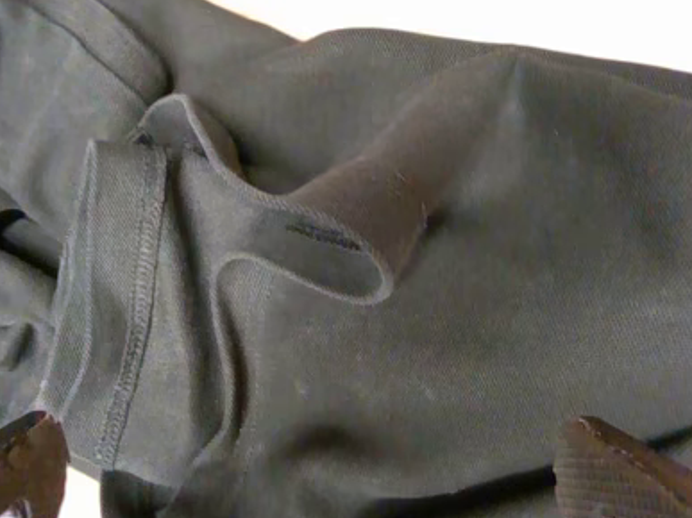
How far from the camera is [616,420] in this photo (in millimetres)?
164

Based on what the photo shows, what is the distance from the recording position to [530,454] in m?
0.167

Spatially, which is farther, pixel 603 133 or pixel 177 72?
pixel 177 72

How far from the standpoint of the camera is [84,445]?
178 mm

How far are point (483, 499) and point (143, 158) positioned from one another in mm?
138

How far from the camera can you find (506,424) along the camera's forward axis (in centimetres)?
16.6

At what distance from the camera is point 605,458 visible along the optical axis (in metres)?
0.084

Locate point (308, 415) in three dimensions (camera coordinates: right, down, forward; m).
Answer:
(-0.011, 0.046, 0.173)

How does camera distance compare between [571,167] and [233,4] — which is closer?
[571,167]

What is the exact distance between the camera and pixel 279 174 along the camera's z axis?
7.19 inches

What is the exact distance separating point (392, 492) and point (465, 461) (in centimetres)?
2.3

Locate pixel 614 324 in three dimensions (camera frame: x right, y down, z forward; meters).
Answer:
(0.070, 0.017, 0.158)

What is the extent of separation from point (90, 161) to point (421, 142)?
0.091 m

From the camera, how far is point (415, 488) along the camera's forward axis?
169 mm

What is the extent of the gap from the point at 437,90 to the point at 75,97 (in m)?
0.114

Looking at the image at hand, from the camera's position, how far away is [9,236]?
205 mm

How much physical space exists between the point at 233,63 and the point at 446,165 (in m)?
0.083

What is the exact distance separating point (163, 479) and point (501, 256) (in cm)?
12.4

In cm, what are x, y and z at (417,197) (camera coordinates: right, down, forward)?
(1.7, -1.5, 14.2)

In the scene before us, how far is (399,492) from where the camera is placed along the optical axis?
0.169 meters

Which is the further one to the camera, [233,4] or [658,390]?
[233,4]
